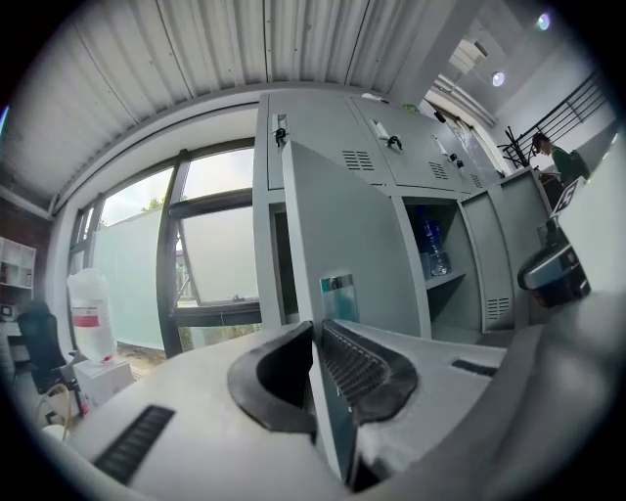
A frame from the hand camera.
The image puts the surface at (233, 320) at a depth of 82 cm.
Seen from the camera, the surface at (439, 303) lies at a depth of 45 cm.
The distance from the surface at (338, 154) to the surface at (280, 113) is 23 cm.
